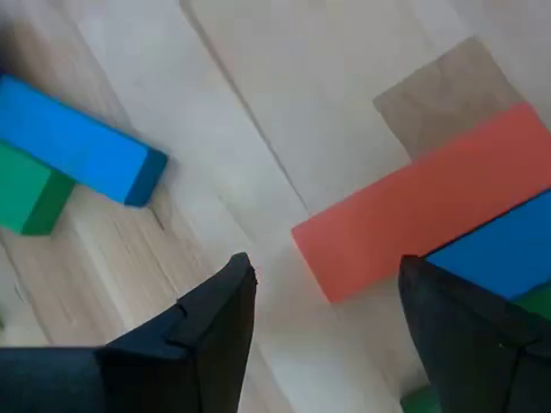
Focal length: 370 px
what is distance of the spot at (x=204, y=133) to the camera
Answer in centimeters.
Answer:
15.5cm
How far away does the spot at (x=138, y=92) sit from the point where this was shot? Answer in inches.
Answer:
6.4in
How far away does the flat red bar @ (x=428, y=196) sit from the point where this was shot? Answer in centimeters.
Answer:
12.2cm
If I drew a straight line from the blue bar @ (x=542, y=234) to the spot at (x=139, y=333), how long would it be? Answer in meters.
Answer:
0.121m
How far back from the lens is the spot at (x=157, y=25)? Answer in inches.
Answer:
6.5in
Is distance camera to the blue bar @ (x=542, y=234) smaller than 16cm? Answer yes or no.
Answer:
yes
